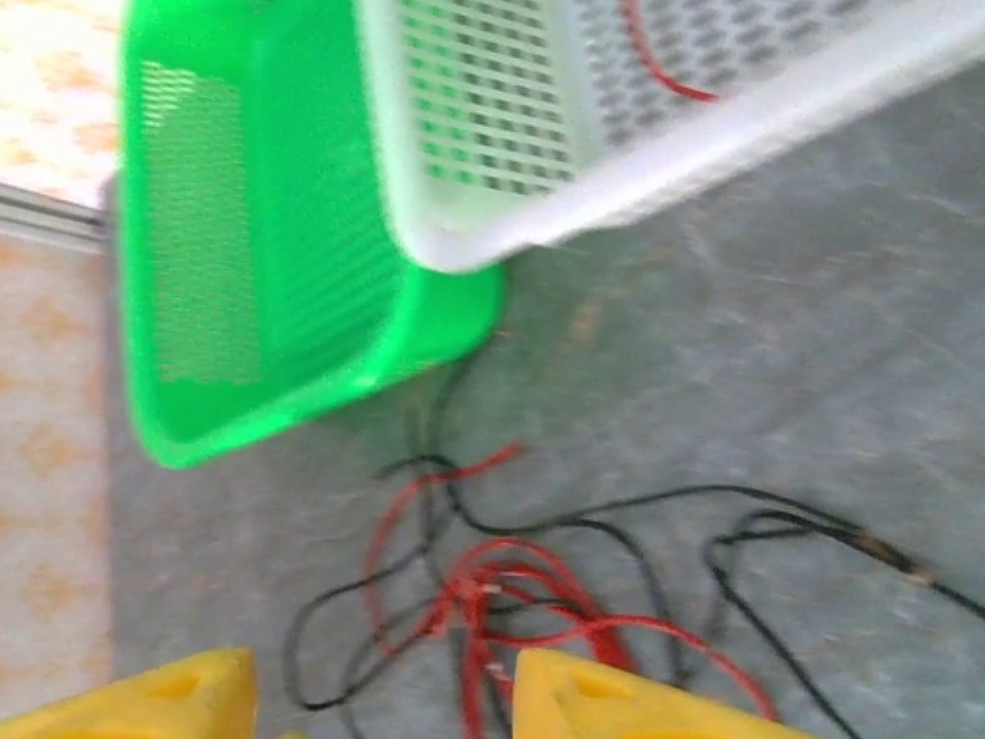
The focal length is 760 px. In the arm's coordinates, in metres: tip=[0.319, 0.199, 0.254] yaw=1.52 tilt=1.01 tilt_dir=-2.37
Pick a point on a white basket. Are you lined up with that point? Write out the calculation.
White basket: at (529, 133)
Spot straight below the gripper: (935, 580)
Error right in the image ≈ -0.120 m
Error up in the image ≈ 0.187 m
Image right, in the arm's axes = (cos(yaw), sin(yaw)) = (cos(1.52), sin(1.52)) = (0.051, 0.999)
Image up, in the arm's axes = (-sin(yaw), cos(yaw)) = (-0.999, 0.051)
Move = error right · image right + error up · image up = -0.120 · (0.051, 0.999) + 0.187 · (-0.999, 0.051) = (-0.193, -0.110) m
New position = tip + move = (0.319, 0.199) + (-0.193, -0.110) = (0.126, 0.089) m
Distance to move = √((-0.193)² + (-0.110)²) = 0.222 m
Lined up (within 0.02 m)? 0.222 ≥ 0.02, so no
